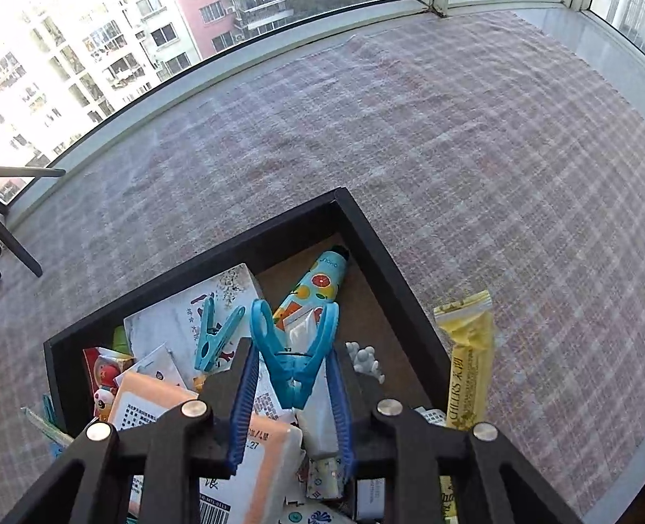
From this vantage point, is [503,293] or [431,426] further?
[503,293]

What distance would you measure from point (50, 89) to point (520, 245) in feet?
1.959

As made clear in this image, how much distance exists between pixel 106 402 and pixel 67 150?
0.395m

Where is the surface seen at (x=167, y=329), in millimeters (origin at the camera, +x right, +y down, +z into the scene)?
(-118, 52, 222)

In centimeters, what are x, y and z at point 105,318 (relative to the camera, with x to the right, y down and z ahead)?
(-18.3, 4.8, 22.5)

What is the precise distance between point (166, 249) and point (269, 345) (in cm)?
23.3

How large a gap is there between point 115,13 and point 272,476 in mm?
499

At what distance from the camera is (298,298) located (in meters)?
0.228

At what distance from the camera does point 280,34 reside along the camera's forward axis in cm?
40.8

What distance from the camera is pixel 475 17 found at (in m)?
0.454

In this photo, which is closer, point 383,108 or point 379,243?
point 379,243

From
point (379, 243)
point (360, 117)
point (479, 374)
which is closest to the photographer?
point (479, 374)

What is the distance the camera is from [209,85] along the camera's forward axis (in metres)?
0.391

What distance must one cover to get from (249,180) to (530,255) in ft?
0.956

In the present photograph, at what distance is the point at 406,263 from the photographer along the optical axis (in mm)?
271

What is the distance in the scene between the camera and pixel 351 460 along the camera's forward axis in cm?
6.8

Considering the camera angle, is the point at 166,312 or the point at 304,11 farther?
the point at 304,11

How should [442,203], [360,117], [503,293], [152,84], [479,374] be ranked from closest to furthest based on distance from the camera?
[479,374] → [503,293] → [442,203] → [360,117] → [152,84]

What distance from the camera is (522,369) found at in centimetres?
22.5

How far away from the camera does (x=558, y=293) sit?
0.246 m

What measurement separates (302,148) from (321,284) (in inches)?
6.59

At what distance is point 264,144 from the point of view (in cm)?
33.7

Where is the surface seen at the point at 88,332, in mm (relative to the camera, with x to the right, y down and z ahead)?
(-206, 63, 226)
